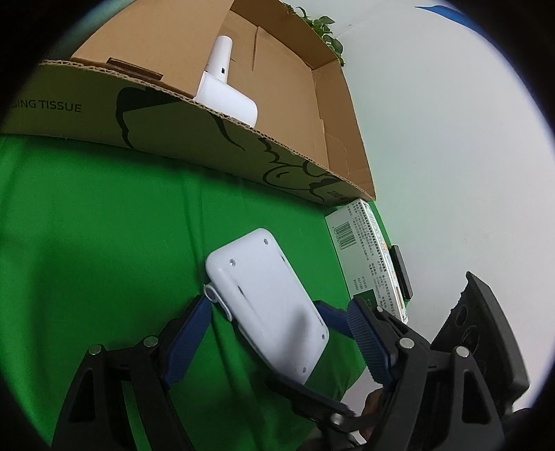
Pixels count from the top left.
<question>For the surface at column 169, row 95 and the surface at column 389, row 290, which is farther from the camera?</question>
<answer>The surface at column 389, row 290.</answer>
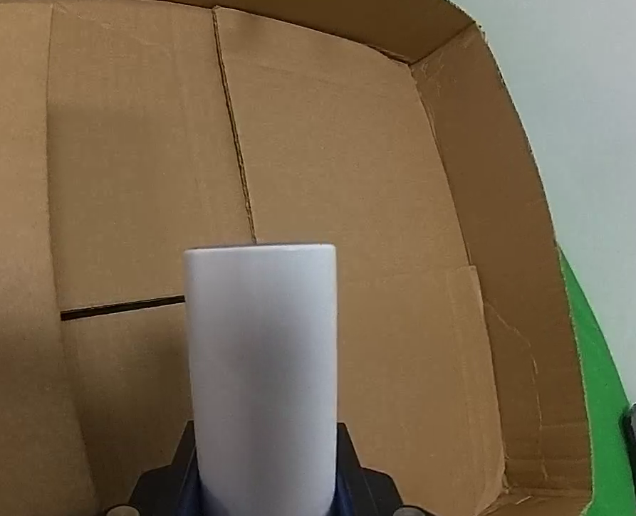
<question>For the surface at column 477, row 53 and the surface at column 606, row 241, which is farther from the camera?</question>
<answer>The surface at column 606, row 241.</answer>
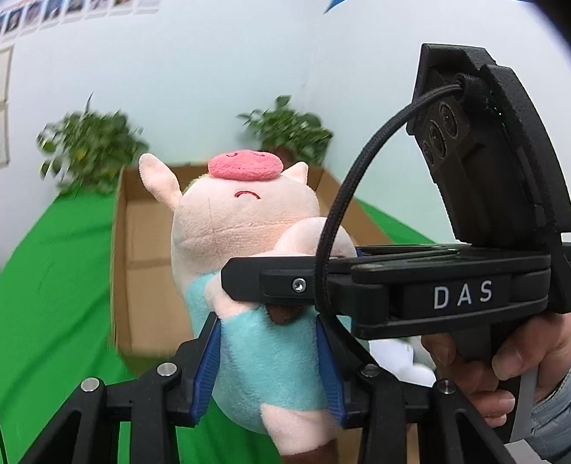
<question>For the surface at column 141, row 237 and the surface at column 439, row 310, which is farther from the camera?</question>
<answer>The surface at column 141, row 237.</answer>
